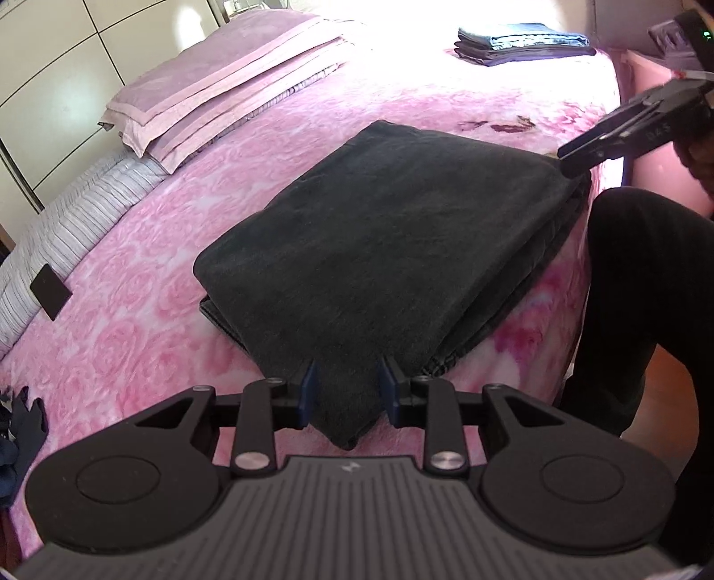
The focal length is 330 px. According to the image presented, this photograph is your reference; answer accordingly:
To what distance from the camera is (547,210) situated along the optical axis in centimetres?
21.4

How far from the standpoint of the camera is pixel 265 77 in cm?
76.9

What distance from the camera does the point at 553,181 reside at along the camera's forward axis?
0.234 metres

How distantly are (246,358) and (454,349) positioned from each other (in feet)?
0.501

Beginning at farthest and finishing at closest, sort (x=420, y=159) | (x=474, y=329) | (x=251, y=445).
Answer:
(x=420, y=159) > (x=474, y=329) > (x=251, y=445)

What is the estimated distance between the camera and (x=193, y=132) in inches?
27.42

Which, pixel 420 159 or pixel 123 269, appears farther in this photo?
pixel 123 269

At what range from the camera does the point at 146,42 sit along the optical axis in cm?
132.6

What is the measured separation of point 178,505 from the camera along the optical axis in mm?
45

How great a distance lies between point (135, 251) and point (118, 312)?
0.155 meters

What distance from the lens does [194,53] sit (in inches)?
28.42

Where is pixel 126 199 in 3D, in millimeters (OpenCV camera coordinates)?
(-545, -217, 643)

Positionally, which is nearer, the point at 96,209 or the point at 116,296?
the point at 116,296

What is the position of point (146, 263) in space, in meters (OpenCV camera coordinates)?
(-0.317, -0.041, 0.441)

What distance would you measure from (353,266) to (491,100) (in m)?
0.444

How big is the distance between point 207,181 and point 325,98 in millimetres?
368

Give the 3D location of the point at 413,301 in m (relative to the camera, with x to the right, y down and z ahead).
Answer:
(0.033, 0.006, 0.187)

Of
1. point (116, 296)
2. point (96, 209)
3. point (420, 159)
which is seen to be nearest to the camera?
point (420, 159)

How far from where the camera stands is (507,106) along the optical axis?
16.58 inches

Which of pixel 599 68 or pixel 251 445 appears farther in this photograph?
pixel 599 68

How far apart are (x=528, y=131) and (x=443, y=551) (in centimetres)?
44.4

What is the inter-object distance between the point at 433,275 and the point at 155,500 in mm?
180

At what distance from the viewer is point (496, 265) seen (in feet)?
0.618
